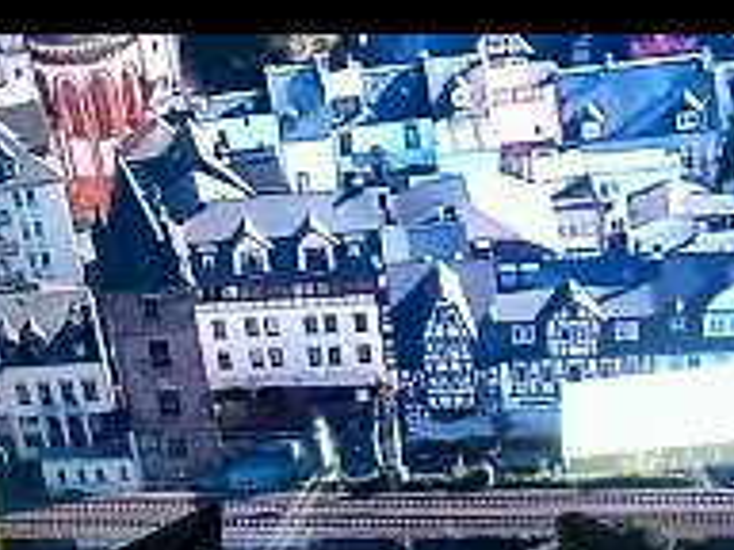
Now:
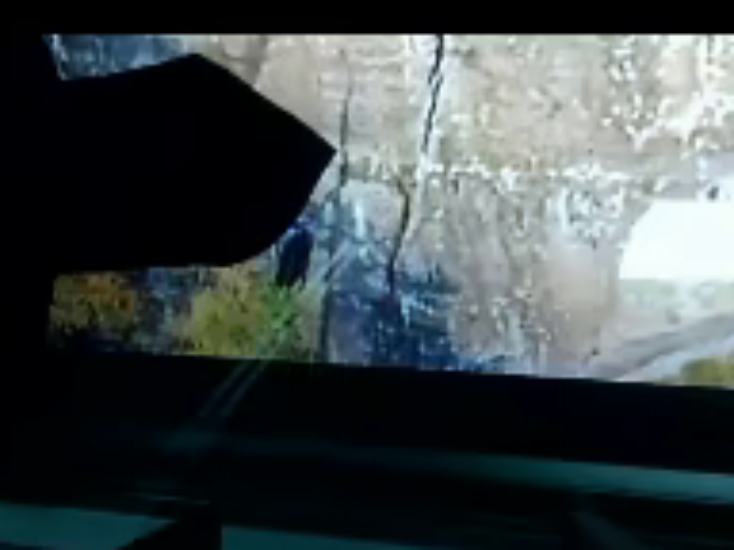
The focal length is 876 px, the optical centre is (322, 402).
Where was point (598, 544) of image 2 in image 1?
on the gripper
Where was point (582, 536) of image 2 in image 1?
on the gripper
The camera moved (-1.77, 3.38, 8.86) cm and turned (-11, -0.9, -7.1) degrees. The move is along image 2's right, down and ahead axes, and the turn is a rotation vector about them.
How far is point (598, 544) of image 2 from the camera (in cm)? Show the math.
Same point in image 1: it moves with the camera, so can't triangulate
Depth: about 14.4 cm
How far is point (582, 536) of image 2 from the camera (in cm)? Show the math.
Same point in image 1: it moves with the camera, so can't triangulate
Depth: about 15.1 cm
